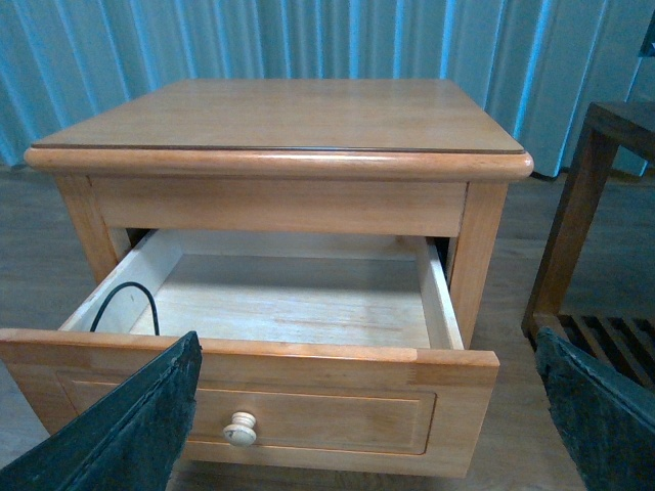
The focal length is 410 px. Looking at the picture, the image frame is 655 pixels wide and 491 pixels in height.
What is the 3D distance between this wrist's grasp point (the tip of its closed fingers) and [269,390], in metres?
0.226

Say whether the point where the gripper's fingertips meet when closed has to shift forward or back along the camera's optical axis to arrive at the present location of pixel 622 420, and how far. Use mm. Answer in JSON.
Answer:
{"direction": "back", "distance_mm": 27}

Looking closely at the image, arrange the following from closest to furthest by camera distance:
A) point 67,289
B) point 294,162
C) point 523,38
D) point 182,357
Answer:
1. point 182,357
2. point 294,162
3. point 67,289
4. point 523,38

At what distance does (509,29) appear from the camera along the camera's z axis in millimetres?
1332

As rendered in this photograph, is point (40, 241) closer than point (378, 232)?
No

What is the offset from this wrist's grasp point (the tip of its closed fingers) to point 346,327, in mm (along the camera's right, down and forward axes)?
(12, 64, 356)

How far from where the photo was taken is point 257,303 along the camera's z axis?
0.496 meters

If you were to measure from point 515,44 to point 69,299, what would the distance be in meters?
1.532

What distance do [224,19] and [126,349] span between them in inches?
54.63

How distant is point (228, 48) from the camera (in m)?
1.416

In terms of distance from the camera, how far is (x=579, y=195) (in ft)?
2.281

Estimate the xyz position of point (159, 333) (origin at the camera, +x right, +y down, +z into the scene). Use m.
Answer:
(-0.188, 0.093, 0.452)

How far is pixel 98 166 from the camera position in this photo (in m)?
0.391

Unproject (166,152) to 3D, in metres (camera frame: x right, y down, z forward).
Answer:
(-0.153, -0.092, 0.384)

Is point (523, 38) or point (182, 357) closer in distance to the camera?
point (182, 357)

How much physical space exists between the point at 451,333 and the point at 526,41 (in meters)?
1.330

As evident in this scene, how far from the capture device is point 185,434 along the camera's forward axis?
91 mm

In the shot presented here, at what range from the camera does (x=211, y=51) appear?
1429 millimetres

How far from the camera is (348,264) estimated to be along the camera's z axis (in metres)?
0.563

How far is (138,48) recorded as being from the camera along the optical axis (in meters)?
1.417

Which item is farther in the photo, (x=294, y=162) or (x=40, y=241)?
(x=40, y=241)

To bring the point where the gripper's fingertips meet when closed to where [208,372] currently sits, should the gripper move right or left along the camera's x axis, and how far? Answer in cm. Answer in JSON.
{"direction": "left", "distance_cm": 9.6}

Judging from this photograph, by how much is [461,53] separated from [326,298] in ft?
4.004

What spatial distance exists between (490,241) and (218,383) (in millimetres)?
290

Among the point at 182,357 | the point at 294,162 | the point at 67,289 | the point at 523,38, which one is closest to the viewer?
the point at 182,357

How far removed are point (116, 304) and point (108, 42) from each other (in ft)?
4.520

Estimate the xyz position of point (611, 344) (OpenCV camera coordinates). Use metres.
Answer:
(0.539, 0.179, 0.768)
